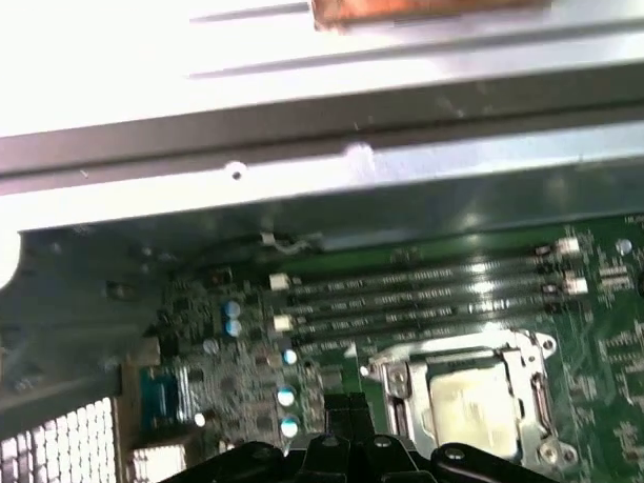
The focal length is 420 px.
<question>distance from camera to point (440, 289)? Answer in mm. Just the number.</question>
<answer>221</answer>
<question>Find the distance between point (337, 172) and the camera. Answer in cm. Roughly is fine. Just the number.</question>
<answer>8</answer>
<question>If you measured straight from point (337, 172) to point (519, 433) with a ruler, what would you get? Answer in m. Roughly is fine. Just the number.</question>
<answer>0.19</answer>
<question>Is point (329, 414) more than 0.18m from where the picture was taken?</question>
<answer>no</answer>
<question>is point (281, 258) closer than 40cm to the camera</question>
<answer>yes</answer>
